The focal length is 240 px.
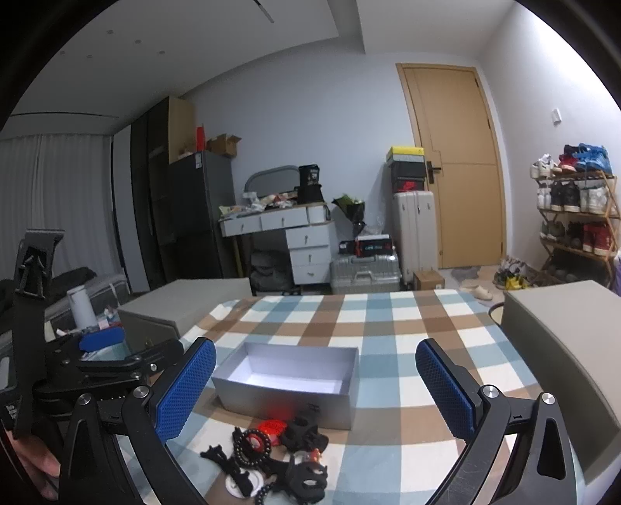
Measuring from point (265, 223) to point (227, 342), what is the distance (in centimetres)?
150.2

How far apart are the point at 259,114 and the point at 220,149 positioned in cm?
55.8

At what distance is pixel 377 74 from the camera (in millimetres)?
1713

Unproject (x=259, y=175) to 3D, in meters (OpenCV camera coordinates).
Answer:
(-0.568, -0.929, 2.191)

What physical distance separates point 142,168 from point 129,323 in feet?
8.041

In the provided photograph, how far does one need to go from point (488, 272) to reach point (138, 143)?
405.6 centimetres

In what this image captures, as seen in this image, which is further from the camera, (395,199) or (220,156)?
(220,156)

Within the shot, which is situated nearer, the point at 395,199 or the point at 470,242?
the point at 395,199

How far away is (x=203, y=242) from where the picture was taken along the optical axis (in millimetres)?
2042

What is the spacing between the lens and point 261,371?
14.27 inches

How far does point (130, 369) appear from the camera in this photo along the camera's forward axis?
100 millimetres

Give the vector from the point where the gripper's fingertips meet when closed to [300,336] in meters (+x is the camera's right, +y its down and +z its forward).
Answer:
(-0.036, 0.101, 0.354)

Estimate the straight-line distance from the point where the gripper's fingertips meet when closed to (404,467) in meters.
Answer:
0.192

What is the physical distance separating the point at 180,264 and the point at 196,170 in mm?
980

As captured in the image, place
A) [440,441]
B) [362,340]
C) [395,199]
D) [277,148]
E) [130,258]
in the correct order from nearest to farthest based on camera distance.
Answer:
1. [440,441]
2. [362,340]
3. [395,199]
4. [277,148]
5. [130,258]

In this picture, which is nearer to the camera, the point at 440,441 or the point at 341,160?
the point at 440,441

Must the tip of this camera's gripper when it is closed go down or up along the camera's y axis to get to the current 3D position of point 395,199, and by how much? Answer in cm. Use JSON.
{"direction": "up", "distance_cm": 56.2}

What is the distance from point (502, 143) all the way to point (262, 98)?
8.208 feet

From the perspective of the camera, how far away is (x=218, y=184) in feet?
6.756

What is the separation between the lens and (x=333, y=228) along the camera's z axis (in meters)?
2.053

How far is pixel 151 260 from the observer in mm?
2380

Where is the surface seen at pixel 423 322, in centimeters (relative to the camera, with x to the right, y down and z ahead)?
(22.4, 11.0, 46.4)

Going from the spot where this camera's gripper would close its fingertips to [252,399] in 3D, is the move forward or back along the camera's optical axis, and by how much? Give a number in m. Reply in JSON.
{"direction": "forward", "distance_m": 0.131}

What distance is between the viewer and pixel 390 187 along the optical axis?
2.025 meters

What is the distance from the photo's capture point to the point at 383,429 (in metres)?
0.230

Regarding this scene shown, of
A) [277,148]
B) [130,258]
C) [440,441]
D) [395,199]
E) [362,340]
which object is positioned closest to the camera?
[440,441]

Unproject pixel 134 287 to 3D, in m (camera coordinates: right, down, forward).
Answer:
(-2.466, 0.233, 2.544)
